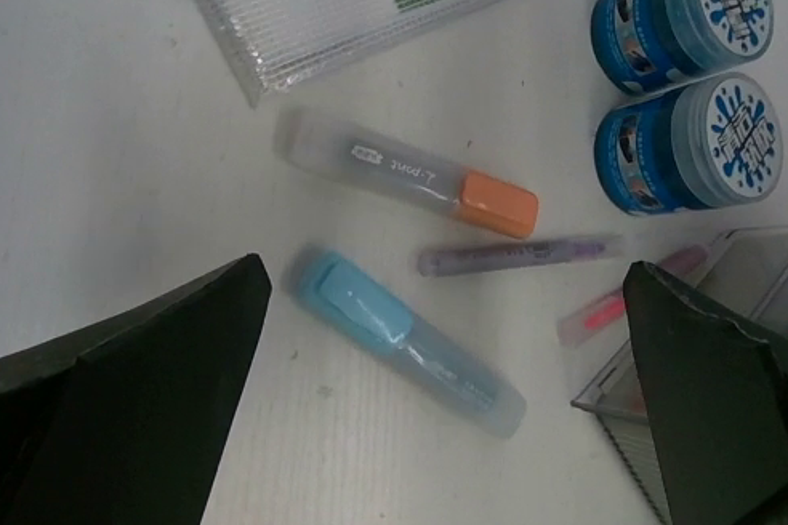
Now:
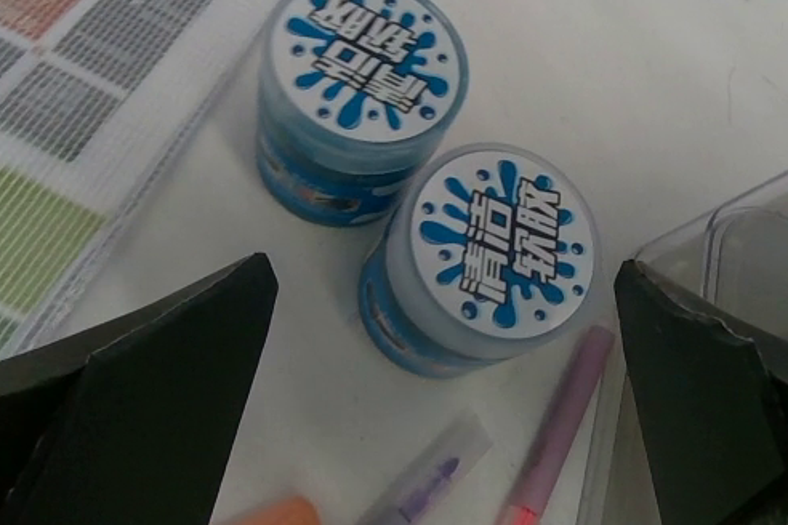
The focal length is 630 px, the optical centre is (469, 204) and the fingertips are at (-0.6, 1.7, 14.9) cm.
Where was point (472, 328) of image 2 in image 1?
[713, 161]
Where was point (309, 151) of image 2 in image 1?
[677, 20]
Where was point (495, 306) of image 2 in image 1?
[726, 161]
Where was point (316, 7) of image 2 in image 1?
out of view
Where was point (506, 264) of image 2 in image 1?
[738, 148]
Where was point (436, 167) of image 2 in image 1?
[734, 75]
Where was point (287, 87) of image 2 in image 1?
out of view
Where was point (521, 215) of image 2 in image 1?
[755, 132]
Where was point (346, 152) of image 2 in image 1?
[699, 34]
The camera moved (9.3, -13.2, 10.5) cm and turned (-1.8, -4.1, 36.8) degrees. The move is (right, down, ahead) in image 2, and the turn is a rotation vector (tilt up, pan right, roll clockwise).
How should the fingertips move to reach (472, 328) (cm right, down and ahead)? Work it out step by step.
Same point in image 1: (713, 161)
Lens distortion: small
With the camera's turn undone = (713, 161) rotated by (1.8, 4.1, -36.8) degrees = (681, -16)
Shift in y = -16 - 328 = -344 px
Pixels from centre = -16 - 204 = -220 px
Depth = (focal length × move down - pixels from centre × move ahead) / shift = (630 × (-13.2) - (-220) × 10.5) / (-344) = (-8316 - (-2310)) / (-344) = -6006 / (-344) = 17.5 cm
Right of the camera = (x - centre x) × depth / focal length = (472 - 469) × 17.5 / 630 = 0.1 cm
Down from the camera = (y - centre y) × depth / focal length = (328 - 204) × 17.5 / 630 = 3.4 cm
From the fingertips = (right, down, depth) - fingertips = (0.1, 3.4, 17.5) - (-0.6, 1.7, 14.9) = (0.7, 1.7, 2.6) cm
Is that point where the fingertips would close? no
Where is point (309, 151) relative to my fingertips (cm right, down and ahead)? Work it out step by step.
Same point in image 1: (677, 20)
Lens distortion: small
With the camera's turn undone = (677, 20) rotated by (1.8, 4.1, -36.8) degrees = (563, -109)
Shift in y = -109 - 151 = -260 px
Pixels from centre = -109 - 204 = -313 px
Depth = (focal length × move down - pixels from centre × move ahead) / shift = (630 × (-13.2) - (-313) × 10.5) / (-260) = (-8316 - (-3286.5)) / (-260) = -5029.5 / (-260) = 19.3 cm
Right of the camera = (x - centre x) × depth / focal length = (309 - 469) × 19.3 / 630 = -4.9 cm
Down from the camera = (y - centre y) × depth / focal length = (151 - 204) × 19.3 / 630 = -1.6 cm
From the fingertips = (right, down, depth) - fingertips = (-4.9, -1.6, 19.3) - (-0.6, 1.7, 14.9) = (-4.3, -3.3, 4.4) cm
Is that point where the fingertips would close? no
